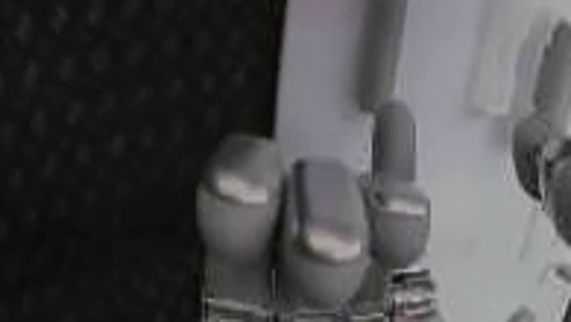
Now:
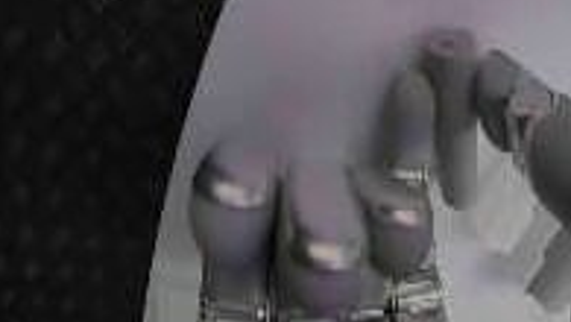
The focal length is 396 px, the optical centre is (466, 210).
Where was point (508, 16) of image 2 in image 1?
out of view
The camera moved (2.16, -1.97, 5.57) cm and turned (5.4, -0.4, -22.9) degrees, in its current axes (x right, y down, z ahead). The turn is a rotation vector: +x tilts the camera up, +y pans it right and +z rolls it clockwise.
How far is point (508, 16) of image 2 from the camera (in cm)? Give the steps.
Match in image 1: out of view, so can't triangulate
Depth by eye ≈ 12.2 cm
